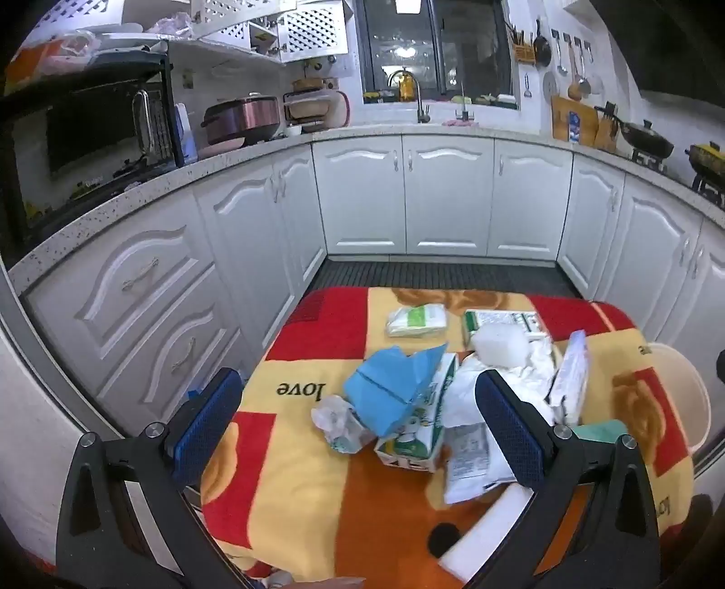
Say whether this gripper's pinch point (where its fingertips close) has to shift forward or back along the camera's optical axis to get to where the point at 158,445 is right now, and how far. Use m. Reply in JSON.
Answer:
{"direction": "back", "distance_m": 0.075}

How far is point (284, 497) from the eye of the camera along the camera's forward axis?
0.20 m

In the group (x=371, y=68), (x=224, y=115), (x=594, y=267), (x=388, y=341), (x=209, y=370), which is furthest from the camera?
(x=371, y=68)

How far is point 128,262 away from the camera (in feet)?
1.27

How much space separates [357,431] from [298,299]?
104.6cm

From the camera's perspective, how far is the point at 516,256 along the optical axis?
1406mm

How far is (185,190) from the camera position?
51.8 centimetres

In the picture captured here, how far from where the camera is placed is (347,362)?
0.33 metres

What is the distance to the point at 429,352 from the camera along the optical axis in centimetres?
22.3

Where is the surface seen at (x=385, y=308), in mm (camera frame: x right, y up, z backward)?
(39, -18, -409)

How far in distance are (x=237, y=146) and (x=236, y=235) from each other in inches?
12.89

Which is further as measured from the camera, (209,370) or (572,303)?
(209,370)

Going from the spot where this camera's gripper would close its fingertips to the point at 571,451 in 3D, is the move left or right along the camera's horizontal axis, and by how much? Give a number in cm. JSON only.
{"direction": "right", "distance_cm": 6.0}

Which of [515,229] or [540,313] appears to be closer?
[540,313]

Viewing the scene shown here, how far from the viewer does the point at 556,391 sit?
0.22 meters

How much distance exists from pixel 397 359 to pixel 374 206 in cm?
127.7

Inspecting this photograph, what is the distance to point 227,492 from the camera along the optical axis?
0.638ft

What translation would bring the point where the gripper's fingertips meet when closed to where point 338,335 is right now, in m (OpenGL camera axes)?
(-0.027, -0.018, -0.241)

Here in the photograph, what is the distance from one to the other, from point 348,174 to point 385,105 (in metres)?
0.70

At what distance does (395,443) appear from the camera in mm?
201

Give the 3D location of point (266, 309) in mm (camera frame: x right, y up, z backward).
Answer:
(-328, -47, -954)

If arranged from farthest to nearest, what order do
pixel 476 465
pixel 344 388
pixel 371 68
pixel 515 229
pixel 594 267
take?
pixel 371 68 → pixel 515 229 → pixel 594 267 → pixel 344 388 → pixel 476 465

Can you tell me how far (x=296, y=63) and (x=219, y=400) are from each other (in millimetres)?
2102

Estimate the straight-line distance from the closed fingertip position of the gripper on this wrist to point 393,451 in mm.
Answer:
114

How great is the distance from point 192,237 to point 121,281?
0.753 feet

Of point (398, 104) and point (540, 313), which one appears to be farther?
point (398, 104)

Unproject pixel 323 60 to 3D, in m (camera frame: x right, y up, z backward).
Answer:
(-0.238, 1.598, -1.377)
